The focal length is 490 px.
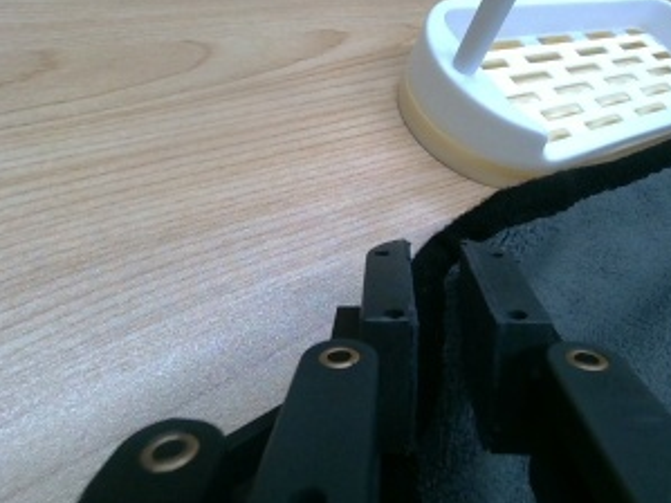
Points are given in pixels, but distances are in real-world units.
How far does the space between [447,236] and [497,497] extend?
0.216 ft

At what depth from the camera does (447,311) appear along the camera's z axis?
10.0 cm

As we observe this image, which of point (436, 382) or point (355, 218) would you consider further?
point (355, 218)

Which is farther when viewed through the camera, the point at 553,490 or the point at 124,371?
the point at 124,371

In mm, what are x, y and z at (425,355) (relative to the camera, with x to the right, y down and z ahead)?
(18, 20, 93)

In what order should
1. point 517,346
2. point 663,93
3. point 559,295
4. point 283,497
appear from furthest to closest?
1. point 663,93
2. point 559,295
3. point 517,346
4. point 283,497

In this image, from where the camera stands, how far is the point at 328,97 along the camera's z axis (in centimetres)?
15.8

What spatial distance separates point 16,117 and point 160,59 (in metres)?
0.042

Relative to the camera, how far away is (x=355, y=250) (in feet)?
0.416

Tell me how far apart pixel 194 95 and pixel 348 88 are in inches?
1.94

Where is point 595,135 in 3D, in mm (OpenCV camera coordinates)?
(87, -39, 155)

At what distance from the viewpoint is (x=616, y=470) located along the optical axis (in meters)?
0.046

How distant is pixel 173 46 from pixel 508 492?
0.151m

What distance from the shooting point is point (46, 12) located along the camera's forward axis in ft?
0.494

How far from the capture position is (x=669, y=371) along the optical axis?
0.375ft

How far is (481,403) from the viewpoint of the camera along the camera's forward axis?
3.11 inches

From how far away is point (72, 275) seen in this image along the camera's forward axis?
10.8 centimetres
